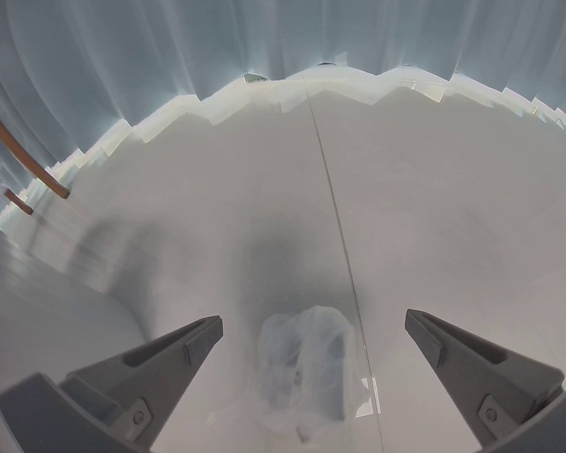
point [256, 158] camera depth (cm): 30.0
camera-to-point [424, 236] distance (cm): 19.3
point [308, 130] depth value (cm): 31.5
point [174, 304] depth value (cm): 21.0
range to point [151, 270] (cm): 23.7
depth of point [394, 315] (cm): 16.3
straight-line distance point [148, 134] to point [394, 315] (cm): 60.0
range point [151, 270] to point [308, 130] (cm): 31.5
